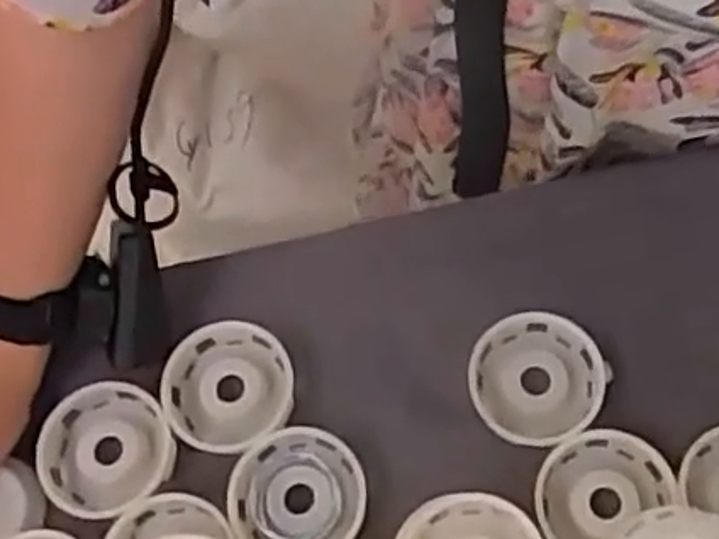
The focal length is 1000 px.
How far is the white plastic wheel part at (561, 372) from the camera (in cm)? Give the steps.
Edges: (467, 375), (611, 375)
Real span ≈ 7.3 cm
Span in pixels = 611 - 467 = 144 px
Depth = focal length * real span / span in pixels = 1000 * 7.3 / 144 = 50.7 cm
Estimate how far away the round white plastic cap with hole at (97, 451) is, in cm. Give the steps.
Edges: (35, 450), (176, 450)
Real span ≈ 7.1 cm
Span in pixels = 176 - 35 = 141 px
Depth = focal length * real span / span in pixels = 1000 * 7.1 / 141 = 50.4 cm
